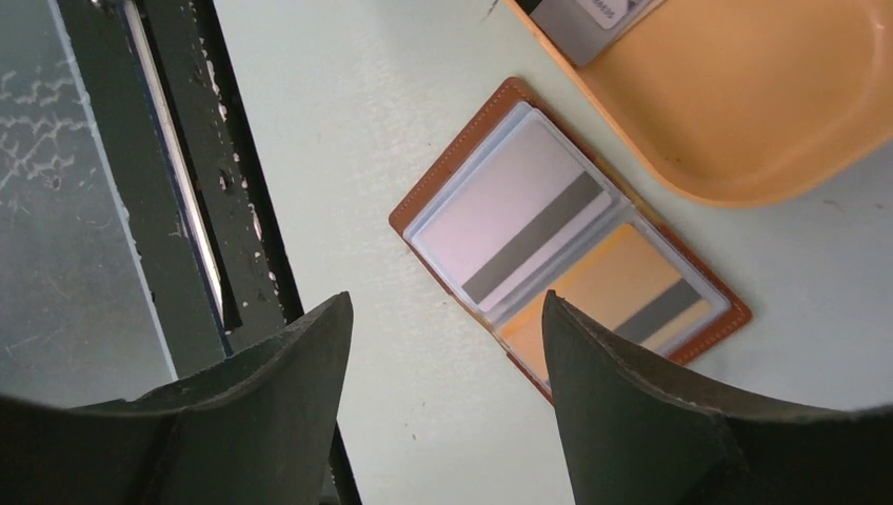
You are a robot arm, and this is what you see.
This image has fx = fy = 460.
Operator: For reaching the card holder @ [522, 221], does the grey credit card go up or down in the picture?
Robot: Down.
Operator: Is the orange tray @ [739, 88] within 0.07 meters of the gripper's fingertips, taking the shortest straight path? Return a boolean.
Robot: False
Operator: I need the orange tray @ [739, 88] at the grey credit card. Do I move it left or right in the picture?
Robot: Left.
